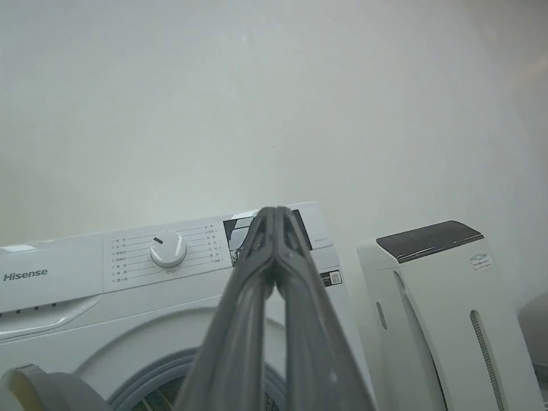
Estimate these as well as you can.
Between the white washing machine at (31,296) and the white FEELBIRD appliance at (442,307), the one that lies farther from the camera is the white FEELBIRD appliance.
Of point (21,252) and point (522,95), the one farther from the camera is point (522,95).
Of the pair point (129,382) and point (194,115), the one farther out is point (194,115).
As the crow flies, the white FEELBIRD appliance at (442,307) to the white washing machine at (31,296) is 35 in.
Point (129,382) and point (197,16) sit about 52 in from each other.
Along the camera's viewing axis, point (197,16) is 46 in out.
The image puts point (430,180) at a depth of 47 in.
The scene depth at point (379,96) is 49 in.
